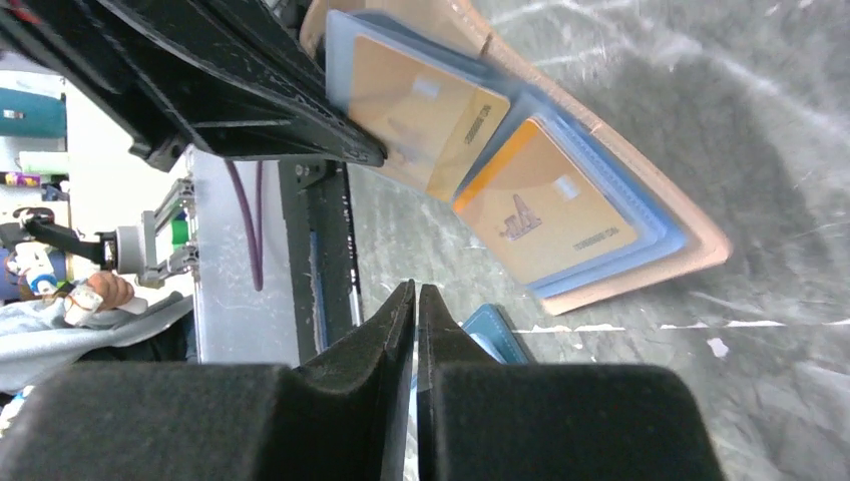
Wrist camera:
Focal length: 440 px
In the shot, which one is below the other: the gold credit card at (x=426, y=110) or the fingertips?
the fingertips
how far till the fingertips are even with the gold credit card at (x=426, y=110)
5.4 centimeters
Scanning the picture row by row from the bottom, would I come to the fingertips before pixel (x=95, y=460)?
no
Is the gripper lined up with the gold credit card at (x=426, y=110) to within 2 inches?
yes
